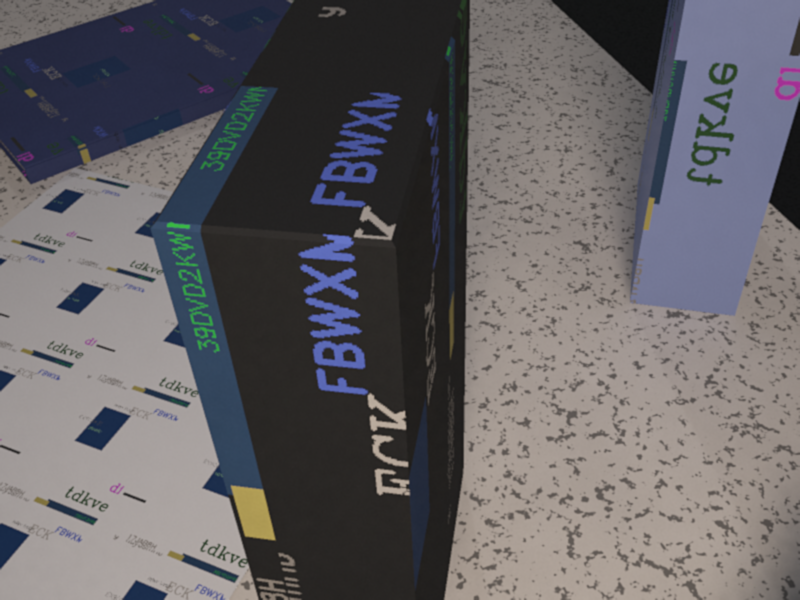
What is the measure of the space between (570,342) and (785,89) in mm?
123

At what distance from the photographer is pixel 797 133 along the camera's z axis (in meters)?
2.024

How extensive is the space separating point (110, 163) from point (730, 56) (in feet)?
1.048

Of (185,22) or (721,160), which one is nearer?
(721,160)

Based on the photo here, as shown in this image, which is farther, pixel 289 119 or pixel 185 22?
pixel 185 22

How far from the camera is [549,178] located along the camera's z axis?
442 mm

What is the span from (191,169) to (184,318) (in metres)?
0.024

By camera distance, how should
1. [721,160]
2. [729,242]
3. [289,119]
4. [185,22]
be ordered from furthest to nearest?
[185,22] → [729,242] → [721,160] → [289,119]

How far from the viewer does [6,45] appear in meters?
0.582

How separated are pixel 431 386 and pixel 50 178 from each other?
1.130ft

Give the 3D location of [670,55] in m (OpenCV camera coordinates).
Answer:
(0.098, -0.089, 0.318)

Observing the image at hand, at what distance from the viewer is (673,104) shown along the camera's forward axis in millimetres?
307

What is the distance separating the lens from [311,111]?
0.154 m

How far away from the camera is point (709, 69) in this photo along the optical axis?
0.296m

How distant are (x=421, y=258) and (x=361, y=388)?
0.025 metres

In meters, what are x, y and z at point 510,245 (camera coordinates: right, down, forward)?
(0.051, -0.025, 0.404)

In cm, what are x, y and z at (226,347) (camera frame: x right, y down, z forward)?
(-2.9, 0.8, 14.7)

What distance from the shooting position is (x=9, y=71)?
0.531 meters

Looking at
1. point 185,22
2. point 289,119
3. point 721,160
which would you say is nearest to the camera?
point 289,119

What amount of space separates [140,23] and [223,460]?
477 millimetres

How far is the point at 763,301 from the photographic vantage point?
36.9 centimetres

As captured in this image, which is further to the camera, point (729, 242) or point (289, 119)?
point (729, 242)

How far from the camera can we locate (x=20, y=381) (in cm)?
35.1
